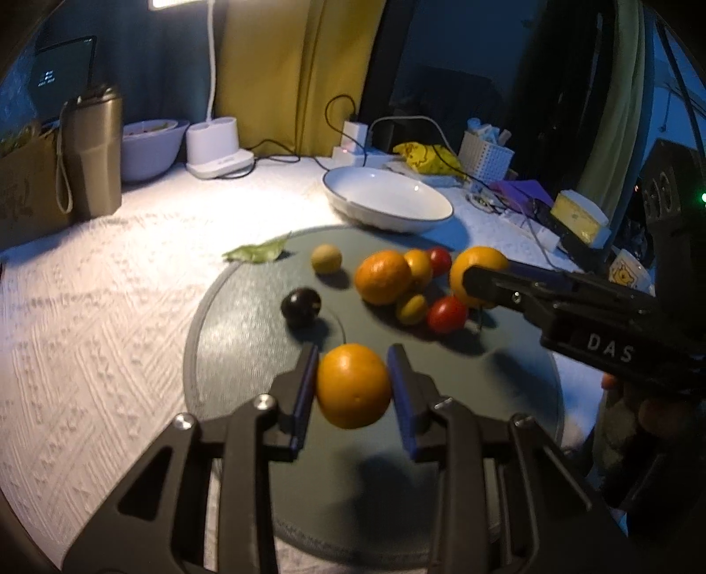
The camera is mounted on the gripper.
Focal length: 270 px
**Question:** I'm curious, is the pale greenish round fruit at (326,259) wider than 43 millimeters?
**Answer:** no

**Question:** what's the camera-frame offset from the pale greenish round fruit at (326,259) to the dark plum-like fruit at (301,306) (left/right, up/down, forward/back)? A rough figure will do.
**Answer:** left: 12 millimeters, down: 34 millimeters, back: 44 millimeters

**Question:** Work out the camera-relative left/right, up/down and forward/back move that takes the dark plum-like fruit at (301,306) to the spot where the green leaf at (259,252) is. A rough figure will do.
**Answer:** left: 50 millimeters, up: 43 millimeters, forward: 60 millimeters

**Question:** In the robot's view, is the dark plum-like fruit at (301,306) wider than 40 millimeters?
**Answer:** no

